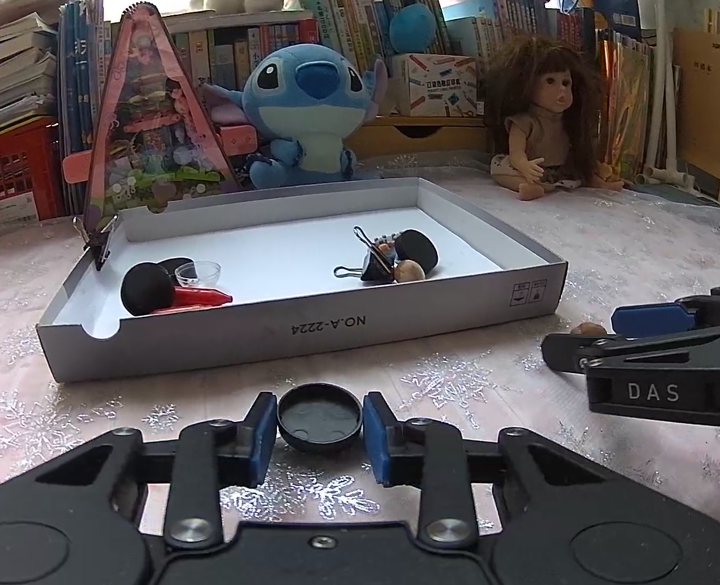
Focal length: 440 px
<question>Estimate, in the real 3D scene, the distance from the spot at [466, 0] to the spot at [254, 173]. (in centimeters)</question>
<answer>51.0 cm</answer>
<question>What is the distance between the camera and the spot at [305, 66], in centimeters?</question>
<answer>41.9 cm</answer>
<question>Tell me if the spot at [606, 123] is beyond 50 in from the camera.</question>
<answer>no</answer>
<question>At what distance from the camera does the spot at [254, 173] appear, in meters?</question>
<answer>0.439 m</answer>
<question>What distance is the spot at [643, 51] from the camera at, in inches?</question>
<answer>24.4 in</answer>
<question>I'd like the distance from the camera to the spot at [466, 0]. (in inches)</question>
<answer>24.2 in</answer>
